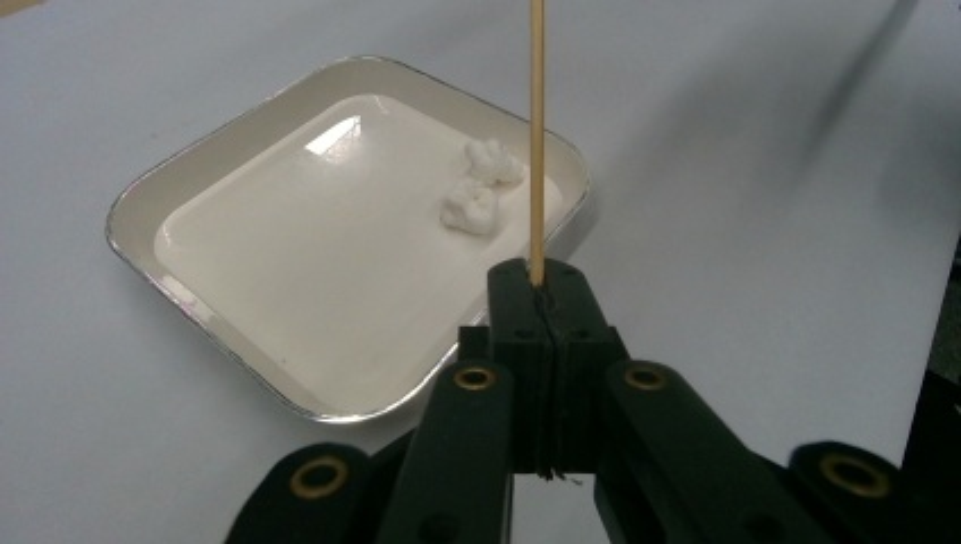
* **the small white scrap @ <495, 164> to the shallow white tray @ <277, 227> straight line:** 3.7 inches
* **the small white crumb @ <468, 209> grasp width:** 0.8 inches
* **measured depth of the shallow white tray:** 8.1 inches
* **the small white scrap @ <495, 164> grasp width:** 0.8 inches
